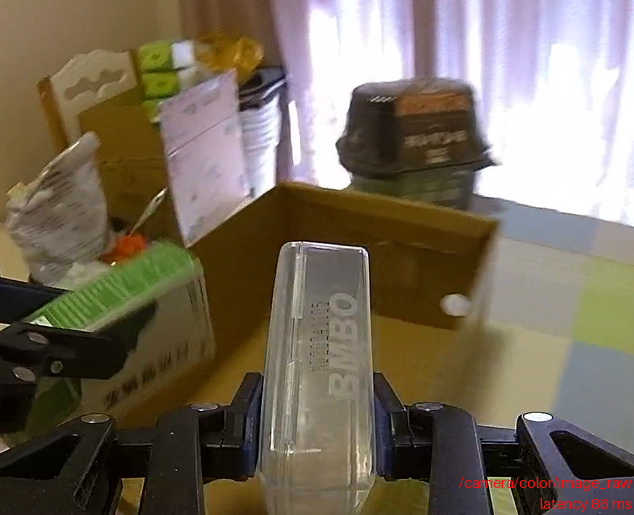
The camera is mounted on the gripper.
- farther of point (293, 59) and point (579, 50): point (293, 59)
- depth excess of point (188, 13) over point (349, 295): 5.2 feet
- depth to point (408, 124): 1.8 feet
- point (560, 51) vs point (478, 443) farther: point (560, 51)
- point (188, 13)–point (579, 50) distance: 4.6 feet
